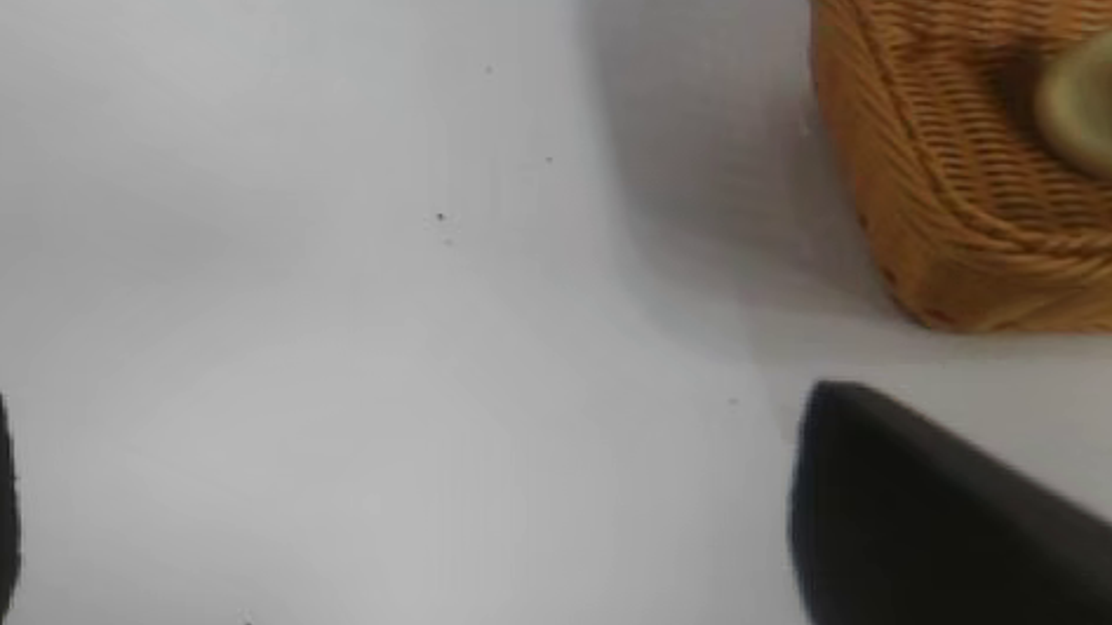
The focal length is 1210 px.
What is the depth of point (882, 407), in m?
0.113
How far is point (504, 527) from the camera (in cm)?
38.2
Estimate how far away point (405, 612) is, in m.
0.363
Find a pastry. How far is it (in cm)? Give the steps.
Position in the image: (1099, 106)
Opposite edges: (1094, 36), (1094, 175)
Span in pixels = 175 − 36 = 139 px
Physical span ≈ 5.4 cm
Depth = focal length × physical span ÷ span in pixels = 1210 × 5.4 ÷ 139 = 47.0 cm
